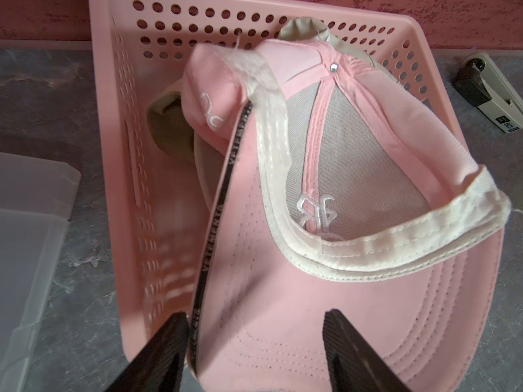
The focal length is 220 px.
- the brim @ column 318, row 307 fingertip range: 2.2 in
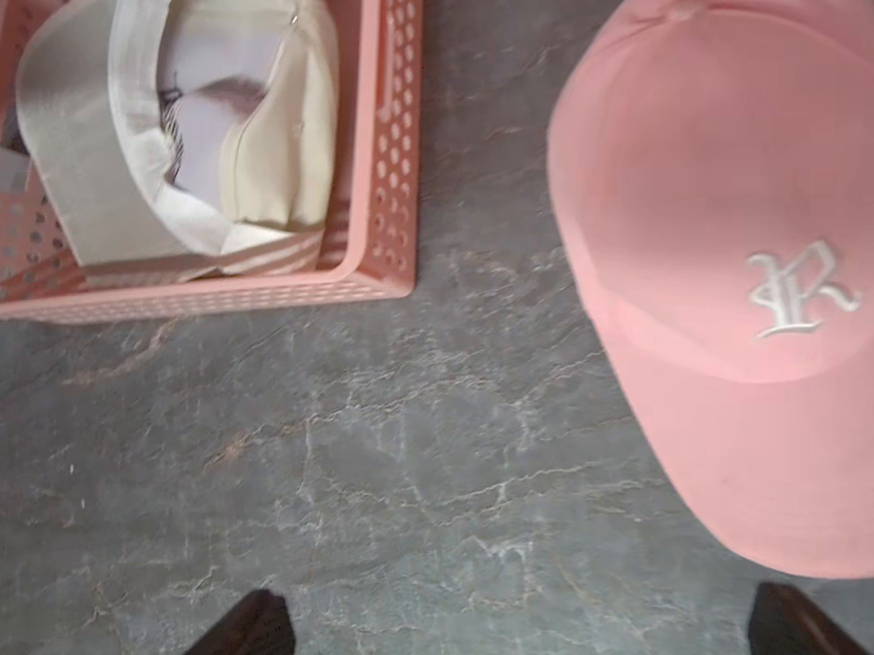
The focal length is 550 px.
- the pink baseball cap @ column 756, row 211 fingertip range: 6.6 in
